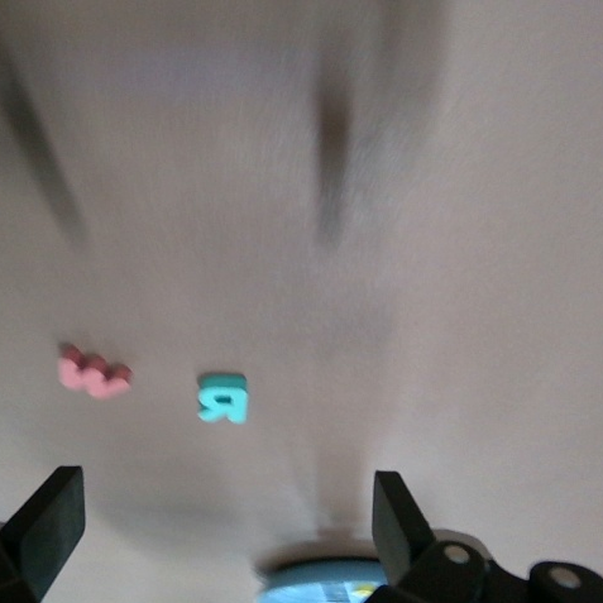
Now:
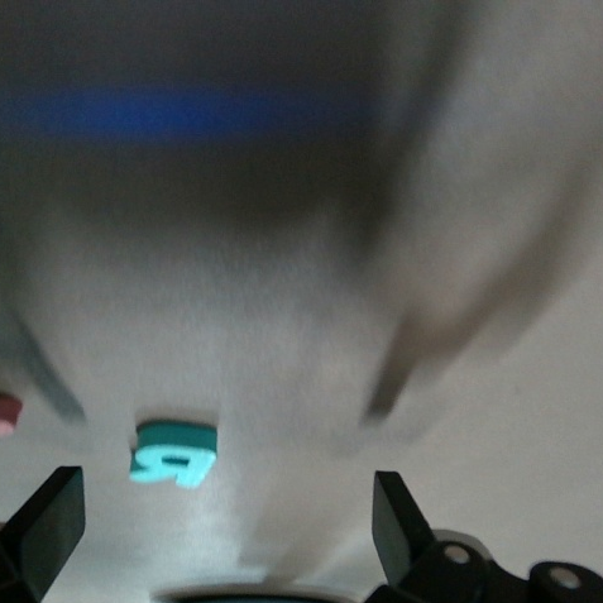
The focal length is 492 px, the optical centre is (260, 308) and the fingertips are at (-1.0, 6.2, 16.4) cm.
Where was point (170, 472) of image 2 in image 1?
[222, 409]
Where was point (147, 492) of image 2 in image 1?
[214, 431]
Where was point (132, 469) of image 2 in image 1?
[199, 410]
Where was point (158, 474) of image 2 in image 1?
[216, 412]
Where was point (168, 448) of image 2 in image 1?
[216, 389]
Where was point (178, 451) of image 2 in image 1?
[222, 391]
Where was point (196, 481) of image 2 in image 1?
[241, 416]
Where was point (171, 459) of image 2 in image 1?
[220, 398]
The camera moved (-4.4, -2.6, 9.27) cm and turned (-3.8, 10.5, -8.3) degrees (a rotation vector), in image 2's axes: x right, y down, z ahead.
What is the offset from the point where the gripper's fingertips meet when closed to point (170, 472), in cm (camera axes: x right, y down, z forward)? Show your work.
Match in image 1: (222, 409)
Lens distortion: small
Corrected for the turn = (222, 409) rotated by (3.8, -10.5, 8.3) degrees = (118, 365)
Disparity in y = 365 - 472 = -107 px
Pixels from centre = 365 - 308 = 57 px
Depth = (focal length * move down - pixels from centre * move ahead) / disparity = (492 * (-2.6) - 57 * 9.27) / (-107) = (-1279.2 - 528.39) / (-107) = -1807.59 / (-107) = 16.9 cm
Right of the camera = (x - centre x) * depth / focal length = (170 - 260) * 16.9 / 492 = -3.1 cm
Down from the camera = (y - centre y) * depth / focal length = (472 - 308) * 16.9 / 492 = 5.6 cm
From the fingertips = (right, down, depth) - fingertips = (-3.1, 5.6, 16.9) - (-1.0, 6.2, 16.4) = (-2.1, -0.6, 0.5) cm
Would the fingertips close on that exact spot? maybe
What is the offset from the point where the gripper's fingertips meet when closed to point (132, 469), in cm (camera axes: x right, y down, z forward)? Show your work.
Match in image 1: (199, 410)
Lens distortion: small
Corrected for the turn = (199, 410) rotated by (3.8, -10.5, 8.3) degrees = (93, 363)
Disparity in y = 363 - 469 = -106 px
Pixels from centre = 363 - 308 = 55 px
Depth = (focal length * move down - pixels from centre * move ahead) / disparity = (492 * (-2.6) - 55 * 9.27) / (-106) = (-1279.2 - 509.85) / (-106) = -1789.05 / (-106) = 16.9 cm
Right of the camera = (x - centre x) * depth / focal length = (132 - 260) * 16.9 / 492 = -4.4 cm
Down from the camera = (y - centre y) * depth / focal length = (469 - 308) * 16.9 / 492 = 5.5 cm
From the fingertips = (right, down, depth) - fingertips = (-4.4, 5.5, 16.9) - (-1.0, 6.2, 16.4) = (-3.4, -0.7, 0.5) cm
Would the fingertips close on that exact spot? maybe
